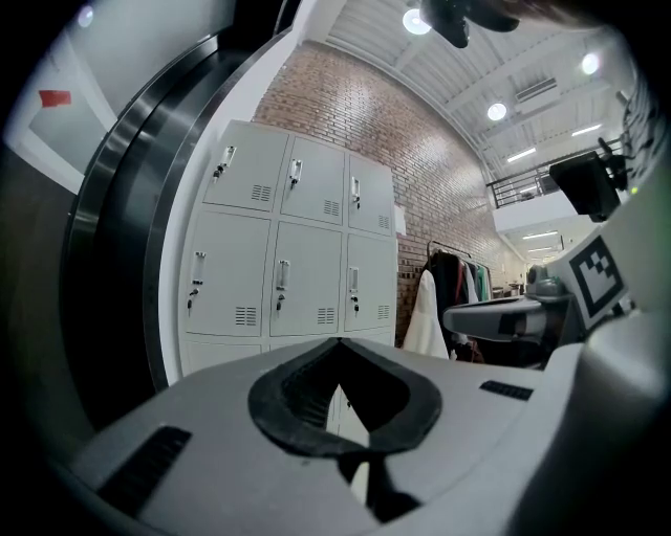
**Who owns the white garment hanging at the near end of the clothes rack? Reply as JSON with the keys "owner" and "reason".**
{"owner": null, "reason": "The photo doesn't show who the garment belongs to, so I can't tell."}

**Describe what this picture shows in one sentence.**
A wide, fisheye-style view from a gripper shows light grey metal lockers against a brick wall, with a rack of hanging clothes to the right and a high white ceiling with lights above.

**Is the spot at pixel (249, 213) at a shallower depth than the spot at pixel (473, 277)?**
Yes

